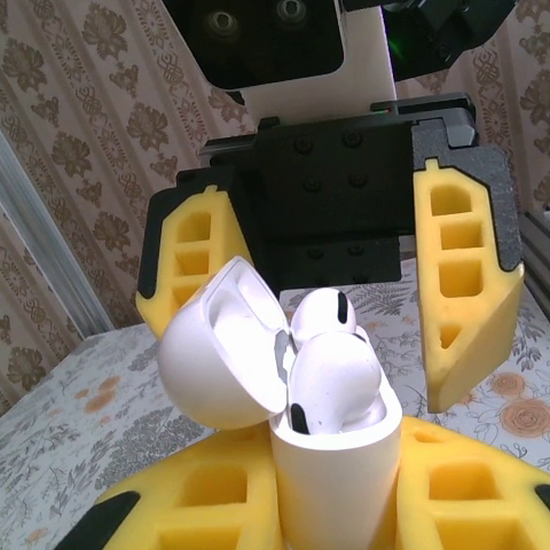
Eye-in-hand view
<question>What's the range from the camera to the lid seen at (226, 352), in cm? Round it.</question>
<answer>about 6 centimetres</answer>
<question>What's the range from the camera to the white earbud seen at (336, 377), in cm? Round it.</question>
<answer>about 7 centimetres</answer>
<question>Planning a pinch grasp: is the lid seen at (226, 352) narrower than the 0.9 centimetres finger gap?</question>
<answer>no</answer>
